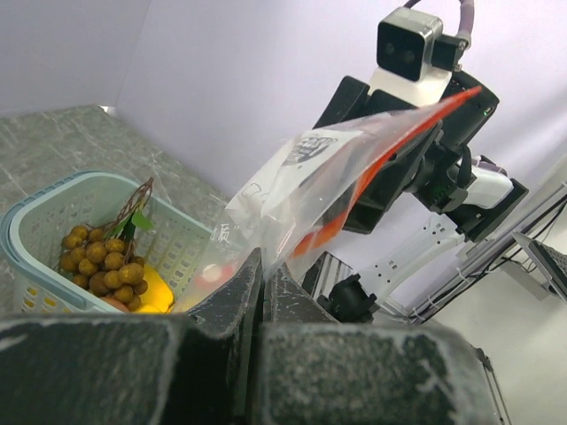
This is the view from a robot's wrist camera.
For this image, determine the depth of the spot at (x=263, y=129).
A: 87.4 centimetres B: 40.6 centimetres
A
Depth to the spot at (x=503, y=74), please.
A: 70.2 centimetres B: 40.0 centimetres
A
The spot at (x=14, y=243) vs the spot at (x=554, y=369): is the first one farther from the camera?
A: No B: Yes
A
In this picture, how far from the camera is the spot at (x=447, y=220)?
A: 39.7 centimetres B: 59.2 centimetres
B
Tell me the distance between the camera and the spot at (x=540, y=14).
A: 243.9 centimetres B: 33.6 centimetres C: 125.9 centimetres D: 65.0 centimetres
D
